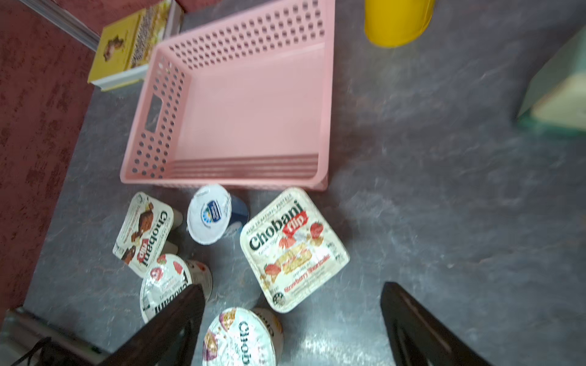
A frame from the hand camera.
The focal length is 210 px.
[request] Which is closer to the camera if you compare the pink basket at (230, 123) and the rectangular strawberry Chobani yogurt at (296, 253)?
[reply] the rectangular strawberry Chobani yogurt
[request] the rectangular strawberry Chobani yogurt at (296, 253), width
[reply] 10.9 centimetres
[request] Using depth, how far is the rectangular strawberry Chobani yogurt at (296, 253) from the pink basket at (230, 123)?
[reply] 25.2 centimetres
